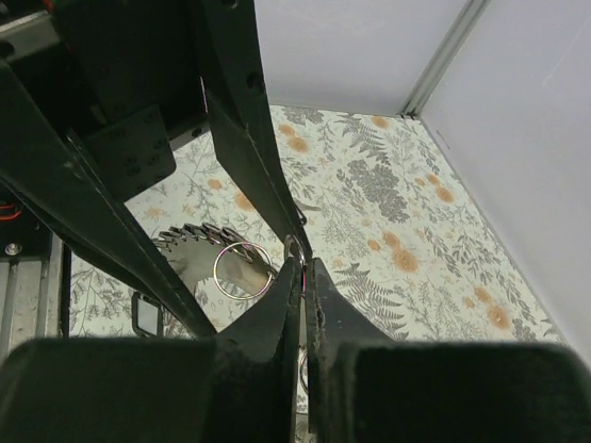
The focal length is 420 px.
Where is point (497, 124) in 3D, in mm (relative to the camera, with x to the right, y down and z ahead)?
(394, -190, 793)

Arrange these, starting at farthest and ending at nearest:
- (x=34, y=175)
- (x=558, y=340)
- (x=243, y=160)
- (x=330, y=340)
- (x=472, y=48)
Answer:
(x=472, y=48), (x=558, y=340), (x=243, y=160), (x=34, y=175), (x=330, y=340)

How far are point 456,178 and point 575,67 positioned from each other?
287 millimetres

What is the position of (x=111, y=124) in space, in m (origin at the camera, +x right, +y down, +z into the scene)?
(-0.070, -0.037, 0.158)

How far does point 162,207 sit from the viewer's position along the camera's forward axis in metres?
0.576

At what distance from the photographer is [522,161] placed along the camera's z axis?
2.453ft

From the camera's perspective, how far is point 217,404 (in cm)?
3.2

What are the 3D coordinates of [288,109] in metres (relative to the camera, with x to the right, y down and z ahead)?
(-0.014, -0.220, 0.814)

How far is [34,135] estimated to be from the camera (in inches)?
4.78

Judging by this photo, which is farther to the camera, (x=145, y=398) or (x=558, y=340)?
(x=558, y=340)

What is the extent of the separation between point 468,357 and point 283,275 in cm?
9.2

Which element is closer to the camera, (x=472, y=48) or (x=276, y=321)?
(x=276, y=321)

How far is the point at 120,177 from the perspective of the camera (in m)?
0.184

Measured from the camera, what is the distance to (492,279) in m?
0.699

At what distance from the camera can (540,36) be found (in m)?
0.705

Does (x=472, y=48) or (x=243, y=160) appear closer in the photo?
(x=243, y=160)

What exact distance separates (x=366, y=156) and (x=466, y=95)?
26.9 centimetres

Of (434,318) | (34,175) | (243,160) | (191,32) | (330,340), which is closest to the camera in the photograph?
(330,340)

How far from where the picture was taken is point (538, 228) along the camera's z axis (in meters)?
0.724

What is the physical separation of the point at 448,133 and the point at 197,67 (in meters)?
0.850

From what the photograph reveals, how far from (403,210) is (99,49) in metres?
0.655

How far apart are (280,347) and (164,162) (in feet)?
0.475

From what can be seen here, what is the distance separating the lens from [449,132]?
0.912 meters
